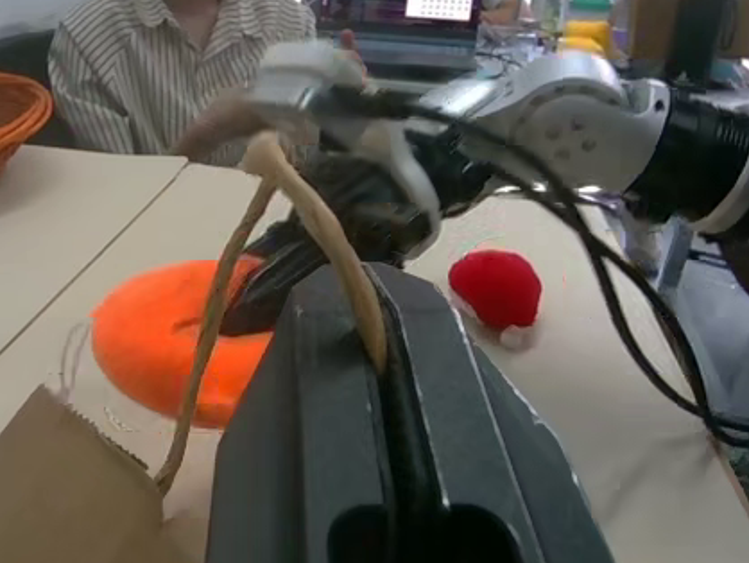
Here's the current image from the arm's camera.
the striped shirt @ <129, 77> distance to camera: 96.3 centimeters
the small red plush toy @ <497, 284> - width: 6.3 centimeters
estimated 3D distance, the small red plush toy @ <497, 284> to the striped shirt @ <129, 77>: 65.1 centimeters
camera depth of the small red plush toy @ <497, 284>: 47.1 centimeters
